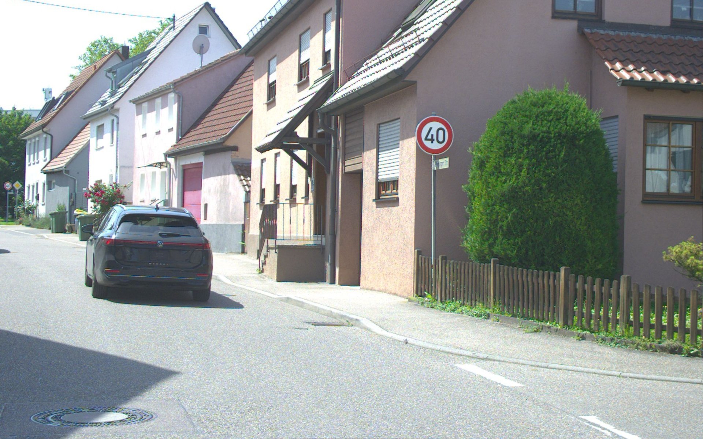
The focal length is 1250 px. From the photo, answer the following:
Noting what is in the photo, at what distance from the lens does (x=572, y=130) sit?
17.5 metres

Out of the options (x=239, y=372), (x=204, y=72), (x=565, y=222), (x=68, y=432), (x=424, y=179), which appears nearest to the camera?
(x=68, y=432)

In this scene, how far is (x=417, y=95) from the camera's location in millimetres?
19659

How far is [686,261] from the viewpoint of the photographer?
15.9 metres

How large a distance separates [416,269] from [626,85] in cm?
433

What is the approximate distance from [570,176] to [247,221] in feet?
75.5

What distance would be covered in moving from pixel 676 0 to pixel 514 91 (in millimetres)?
3227

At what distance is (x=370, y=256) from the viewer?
2272 centimetres

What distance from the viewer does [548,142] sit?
17492 mm

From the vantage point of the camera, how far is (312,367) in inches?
483

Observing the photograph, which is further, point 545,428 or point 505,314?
point 505,314

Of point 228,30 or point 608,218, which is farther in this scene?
point 228,30

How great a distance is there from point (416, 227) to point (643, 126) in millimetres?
3794

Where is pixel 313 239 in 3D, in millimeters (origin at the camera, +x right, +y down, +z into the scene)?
(-771, 538, 27597)

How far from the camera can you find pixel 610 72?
785 inches

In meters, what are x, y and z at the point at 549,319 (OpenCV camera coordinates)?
(2.47, 1.28, 15.44)

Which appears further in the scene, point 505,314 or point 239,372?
point 505,314

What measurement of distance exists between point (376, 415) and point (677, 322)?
24.2ft

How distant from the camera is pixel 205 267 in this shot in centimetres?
1832

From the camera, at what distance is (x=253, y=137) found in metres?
40.3

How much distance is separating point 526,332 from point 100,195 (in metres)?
41.8

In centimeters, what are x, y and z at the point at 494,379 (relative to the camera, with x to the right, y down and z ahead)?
(140, 157, 1205)

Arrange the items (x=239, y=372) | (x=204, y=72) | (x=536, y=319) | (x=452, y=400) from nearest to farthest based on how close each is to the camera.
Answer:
(x=452, y=400), (x=239, y=372), (x=536, y=319), (x=204, y=72)
